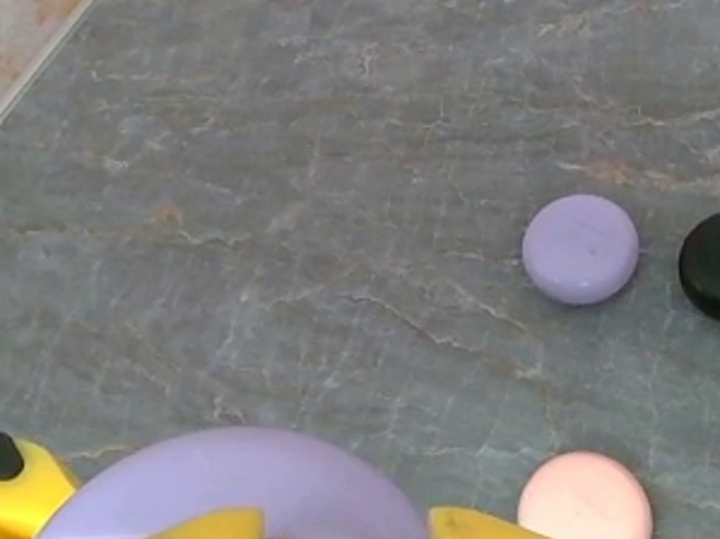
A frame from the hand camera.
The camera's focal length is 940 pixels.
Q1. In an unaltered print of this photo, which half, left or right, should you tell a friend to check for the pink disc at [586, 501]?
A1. right

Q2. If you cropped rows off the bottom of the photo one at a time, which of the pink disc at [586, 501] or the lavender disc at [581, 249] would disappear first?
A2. the pink disc

